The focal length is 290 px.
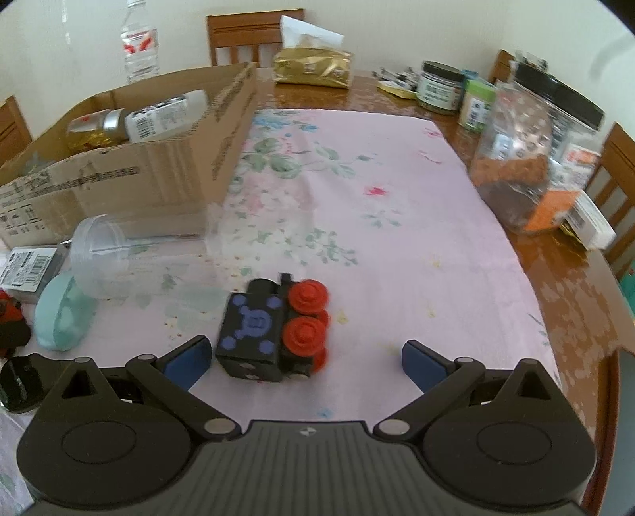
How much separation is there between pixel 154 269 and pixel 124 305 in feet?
0.108

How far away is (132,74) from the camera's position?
373 millimetres

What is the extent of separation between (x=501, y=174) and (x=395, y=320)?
18.7 centimetres

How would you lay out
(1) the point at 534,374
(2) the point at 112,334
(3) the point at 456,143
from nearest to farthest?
(1) the point at 534,374 < (2) the point at 112,334 < (3) the point at 456,143

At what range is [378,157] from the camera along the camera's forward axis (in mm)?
277

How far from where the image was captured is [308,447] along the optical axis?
0.164 ft

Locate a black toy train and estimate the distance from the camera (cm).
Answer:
[274,330], 12.2 cm

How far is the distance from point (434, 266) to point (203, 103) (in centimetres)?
25.1

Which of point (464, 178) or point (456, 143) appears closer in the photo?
point (464, 178)

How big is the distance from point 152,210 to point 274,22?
1.156 m

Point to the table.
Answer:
(575, 286)

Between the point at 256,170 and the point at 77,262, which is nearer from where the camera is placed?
the point at 77,262

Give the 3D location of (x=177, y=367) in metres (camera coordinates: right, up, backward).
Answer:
(-0.048, -0.035, -0.098)

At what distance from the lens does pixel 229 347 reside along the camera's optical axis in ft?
0.381

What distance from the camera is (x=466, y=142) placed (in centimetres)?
33.0

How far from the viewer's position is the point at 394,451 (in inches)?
1.88

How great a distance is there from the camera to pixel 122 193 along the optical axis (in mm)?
159

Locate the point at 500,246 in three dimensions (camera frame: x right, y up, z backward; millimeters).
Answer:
(159, 21, -205)

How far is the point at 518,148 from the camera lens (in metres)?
0.200
